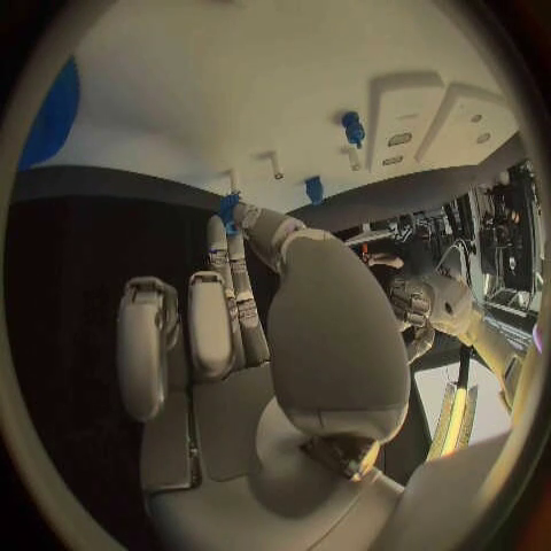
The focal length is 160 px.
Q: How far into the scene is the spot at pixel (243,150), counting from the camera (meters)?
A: Around 0.107 meters.
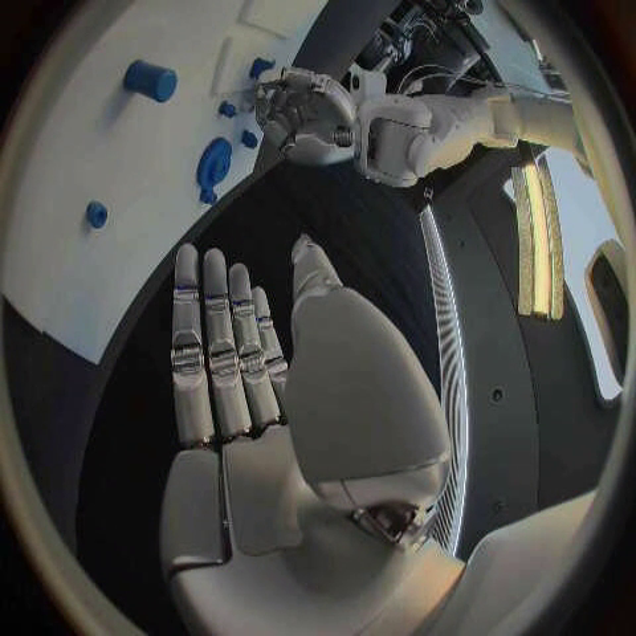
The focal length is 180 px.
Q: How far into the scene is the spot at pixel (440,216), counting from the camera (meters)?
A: Around 1.782 meters.
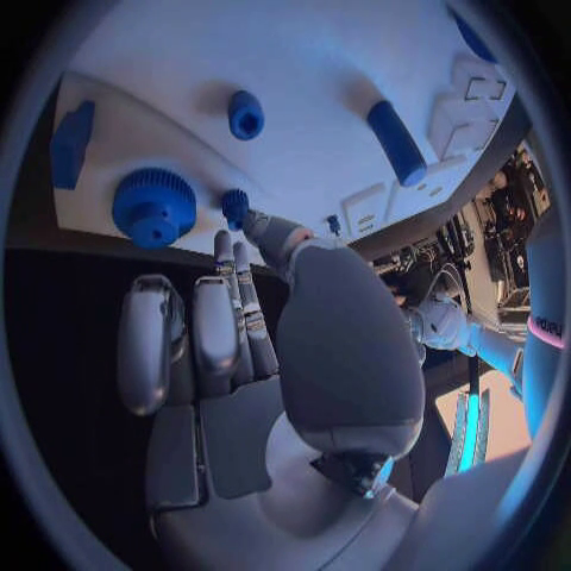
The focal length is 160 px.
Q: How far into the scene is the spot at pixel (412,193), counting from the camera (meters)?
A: Around 0.157 meters.
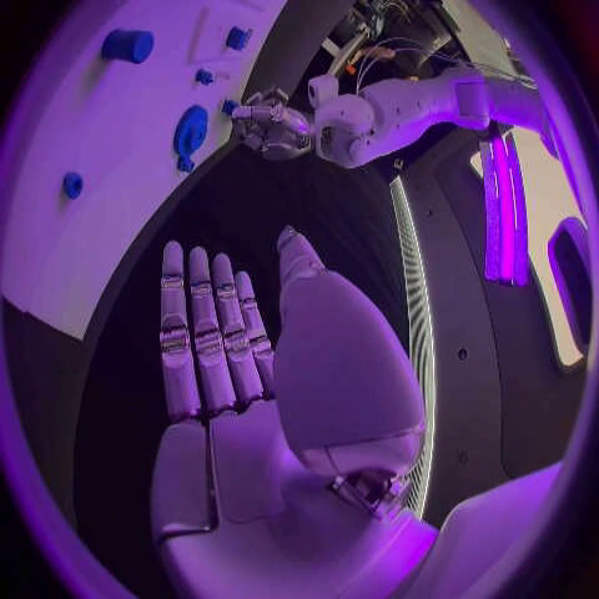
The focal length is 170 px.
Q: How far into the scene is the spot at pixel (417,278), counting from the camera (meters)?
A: Around 1.286 meters.
